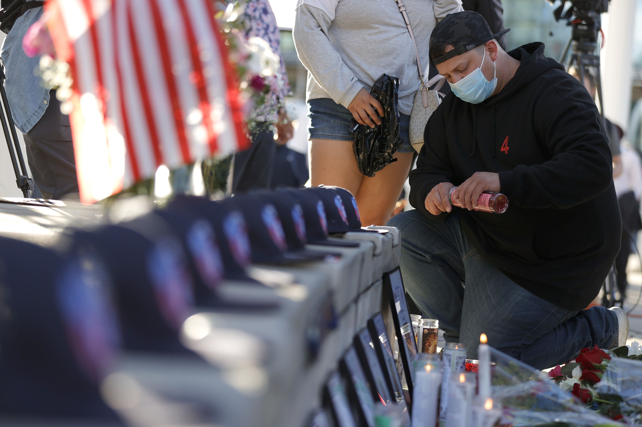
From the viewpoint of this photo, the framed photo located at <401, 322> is 195 centimeters away.
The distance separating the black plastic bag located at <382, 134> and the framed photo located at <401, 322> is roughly 77 centimeters.
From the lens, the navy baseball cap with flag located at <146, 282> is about 136 centimeters away.
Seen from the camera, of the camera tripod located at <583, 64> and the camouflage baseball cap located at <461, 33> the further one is the camera tripod.
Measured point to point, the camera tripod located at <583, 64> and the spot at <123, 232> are 247 centimeters apart.
